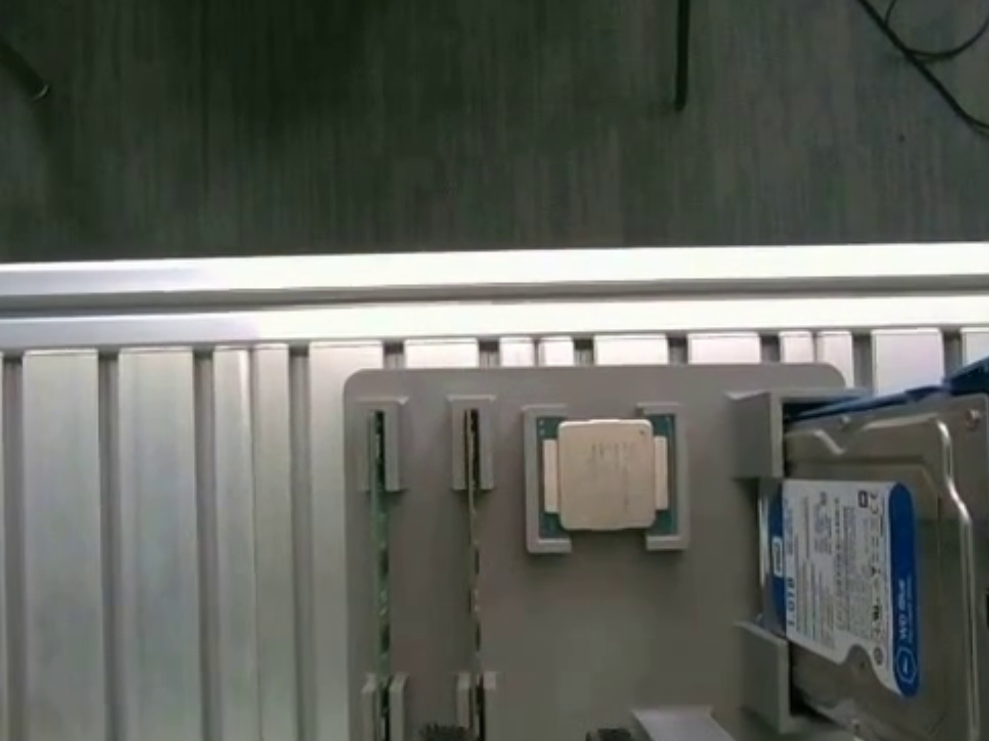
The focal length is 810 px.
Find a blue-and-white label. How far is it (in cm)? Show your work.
Pixel: (844, 584)
Endpoints: (839, 482), (845, 660)
Span in pixels = √((845 - 839)² + (660 - 482)²) = 178 px
Actual span ≈ 5.7 cm
Depth = focal length × actual span / span in pixels = 810 × 5.7 / 178 = 25.9 cm
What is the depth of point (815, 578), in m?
0.28
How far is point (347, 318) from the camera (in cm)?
33.9
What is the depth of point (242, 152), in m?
1.18
